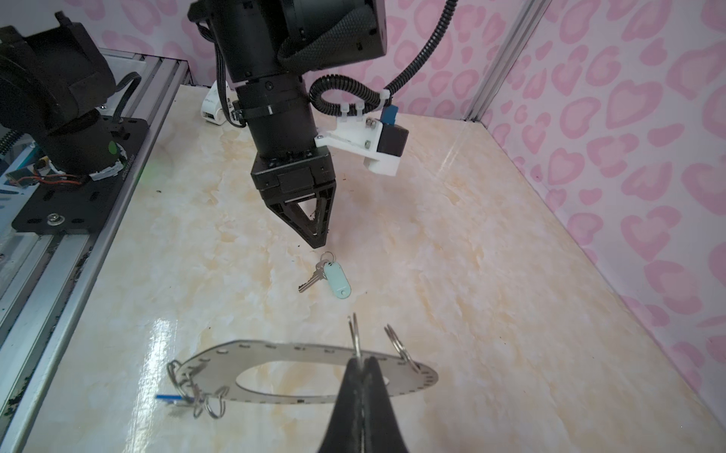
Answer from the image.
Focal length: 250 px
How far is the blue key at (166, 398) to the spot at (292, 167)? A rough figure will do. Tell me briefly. Close to 8 inches.
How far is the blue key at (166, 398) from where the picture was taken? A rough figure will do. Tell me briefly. Maybe 8 inches.
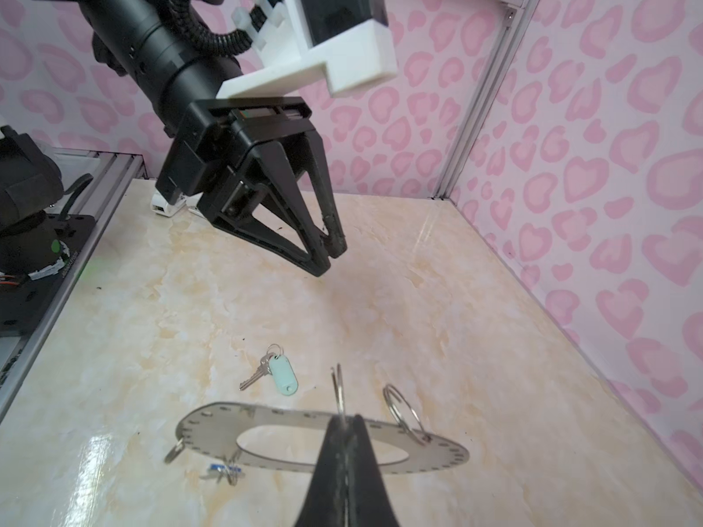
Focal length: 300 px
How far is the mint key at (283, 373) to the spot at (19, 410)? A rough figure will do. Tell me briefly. Close to 9 inches.
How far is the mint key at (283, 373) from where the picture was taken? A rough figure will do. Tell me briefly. Maybe 13 inches.
